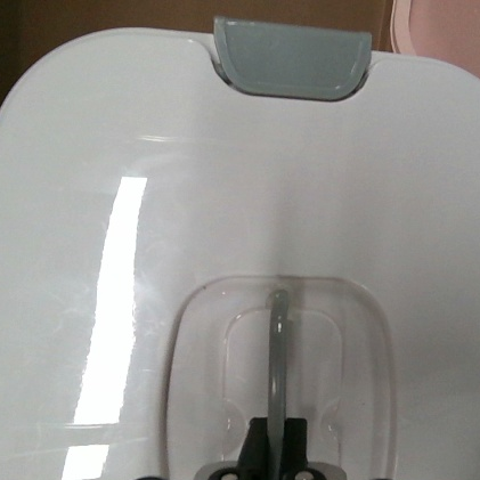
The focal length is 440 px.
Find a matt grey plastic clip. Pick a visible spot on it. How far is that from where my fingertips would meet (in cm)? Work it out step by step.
Where the fingertips would meet: pixel (276, 445), depth ≈ 16.4 cm
Matt grey plastic clip: pixel (271, 59), depth ≈ 17.2 cm
Ahead = object depth - fingertip depth = 17.2 - 16.4 = 0.8 cm
Right of the fingertips ≈ -0.2 cm
Down from the fingertips ≈ -14.8 cm
Total distance = √(ahead² + right² + down²) = √(0.8² + (-0.2)² + (-14.8)²) = 14.8 cm
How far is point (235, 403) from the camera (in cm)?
17.8
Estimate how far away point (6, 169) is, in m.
0.160
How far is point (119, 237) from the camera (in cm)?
17.2
